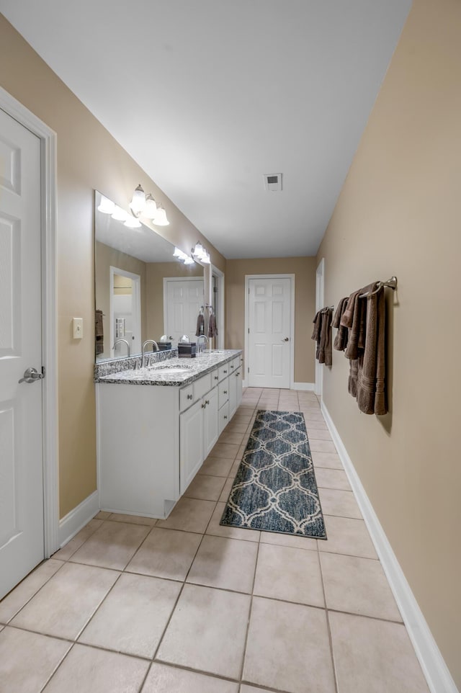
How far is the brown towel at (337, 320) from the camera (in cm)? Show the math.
Endpoints: (341, 298), (341, 351)
Real span: about 35.4 cm
Apparent span = 351 - 298 = 53 px
Focal length: about 310 px
Depth = focal length * real span / apparent span = 310 * 35.4 / 53 = 207.1 cm
